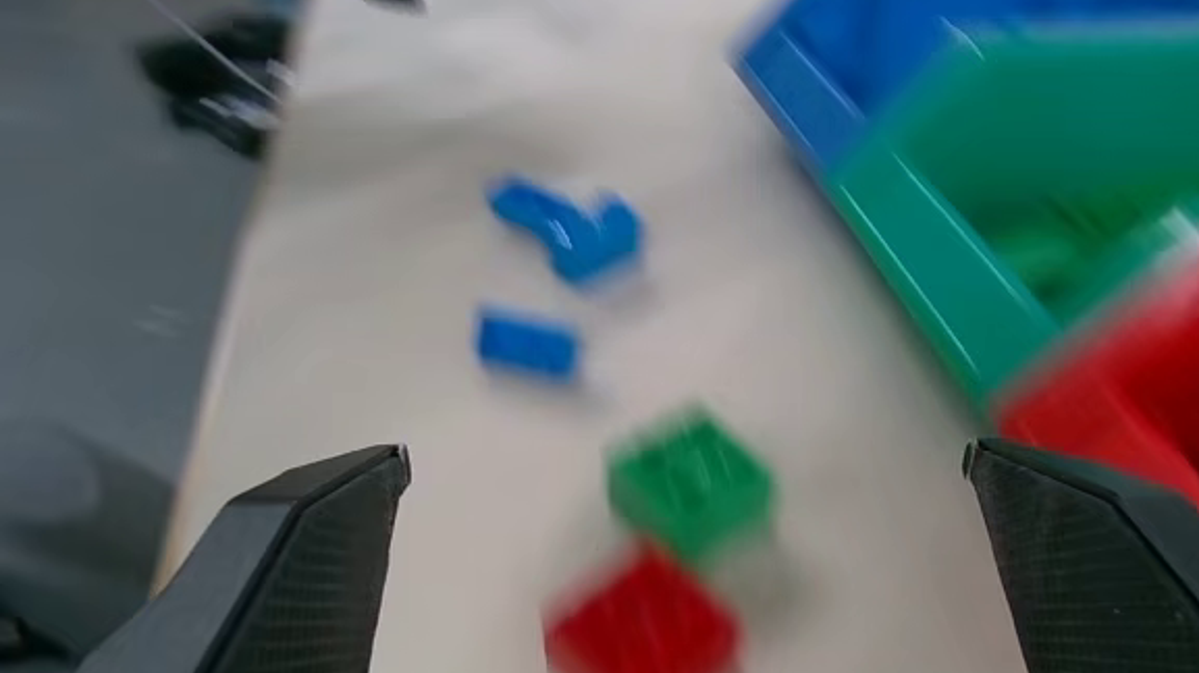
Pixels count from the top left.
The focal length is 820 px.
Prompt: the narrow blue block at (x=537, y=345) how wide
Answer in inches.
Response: Roughly 0.6 inches

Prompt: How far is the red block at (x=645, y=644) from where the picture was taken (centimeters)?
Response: Roughly 16.5 centimeters

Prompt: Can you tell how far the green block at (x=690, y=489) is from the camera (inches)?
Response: Roughly 7.8 inches

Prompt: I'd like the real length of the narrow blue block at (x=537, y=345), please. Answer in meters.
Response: Roughly 0.032 meters

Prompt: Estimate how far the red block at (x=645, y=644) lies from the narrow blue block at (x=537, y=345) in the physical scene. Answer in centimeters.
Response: Roughly 11.0 centimeters

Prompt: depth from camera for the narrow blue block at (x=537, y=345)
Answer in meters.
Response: Roughly 0.246 meters

